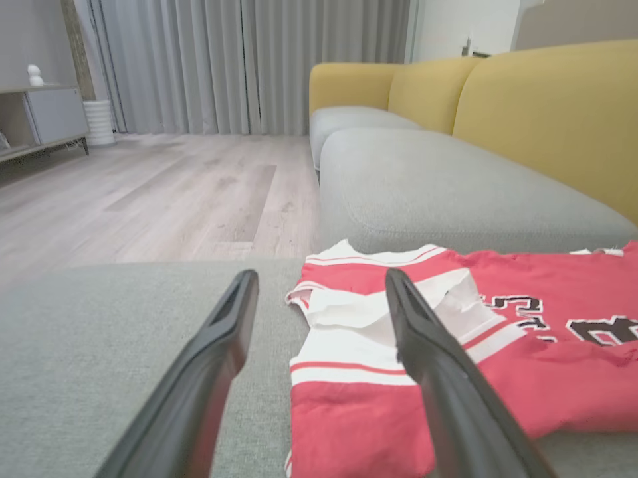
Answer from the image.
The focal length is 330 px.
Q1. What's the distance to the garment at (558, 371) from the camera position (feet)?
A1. 0.6

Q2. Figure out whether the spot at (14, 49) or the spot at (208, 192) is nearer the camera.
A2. spot at (208, 192)

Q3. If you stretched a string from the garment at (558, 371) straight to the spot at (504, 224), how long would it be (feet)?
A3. 1.3

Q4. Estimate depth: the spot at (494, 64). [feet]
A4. 4.0

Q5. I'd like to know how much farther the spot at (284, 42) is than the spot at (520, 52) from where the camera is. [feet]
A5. 6.5

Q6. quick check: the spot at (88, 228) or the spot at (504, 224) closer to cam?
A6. spot at (504, 224)

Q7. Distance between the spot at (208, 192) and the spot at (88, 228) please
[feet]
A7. 1.9

